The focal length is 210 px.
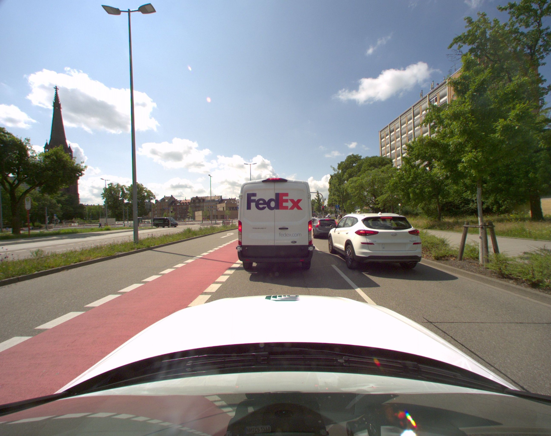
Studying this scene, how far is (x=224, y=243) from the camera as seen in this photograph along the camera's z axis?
41.3ft

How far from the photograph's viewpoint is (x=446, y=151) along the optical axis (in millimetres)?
5842

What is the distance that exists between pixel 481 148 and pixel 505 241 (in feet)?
20.3

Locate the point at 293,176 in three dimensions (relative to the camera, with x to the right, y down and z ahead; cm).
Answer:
(37, -101, 525)

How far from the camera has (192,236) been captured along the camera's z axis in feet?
51.5

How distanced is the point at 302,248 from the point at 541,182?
685 inches

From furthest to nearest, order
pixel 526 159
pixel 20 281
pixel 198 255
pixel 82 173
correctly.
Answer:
pixel 82 173
pixel 526 159
pixel 198 255
pixel 20 281

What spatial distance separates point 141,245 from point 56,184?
79.4 feet

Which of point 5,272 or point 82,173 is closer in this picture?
point 5,272

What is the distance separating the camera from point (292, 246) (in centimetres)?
522

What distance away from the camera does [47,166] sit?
22.3 meters

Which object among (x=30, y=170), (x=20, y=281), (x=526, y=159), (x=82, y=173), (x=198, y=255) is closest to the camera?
(x=20, y=281)

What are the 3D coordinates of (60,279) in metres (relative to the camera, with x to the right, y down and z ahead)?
(-5.65, 1.60, 5.31)

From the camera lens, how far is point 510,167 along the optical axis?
12.9 meters

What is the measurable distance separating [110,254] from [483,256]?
39.2 ft

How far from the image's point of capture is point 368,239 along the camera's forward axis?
574 cm

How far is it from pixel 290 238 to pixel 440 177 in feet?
16.5

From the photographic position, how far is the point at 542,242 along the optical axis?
27.5ft

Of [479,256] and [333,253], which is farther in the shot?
[333,253]

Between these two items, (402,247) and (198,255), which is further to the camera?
(198,255)

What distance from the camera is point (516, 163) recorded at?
12642 millimetres

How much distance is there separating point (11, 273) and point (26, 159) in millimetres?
26706

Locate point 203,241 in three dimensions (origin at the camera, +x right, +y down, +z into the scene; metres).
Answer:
(-4.88, 1.58, 13.23)
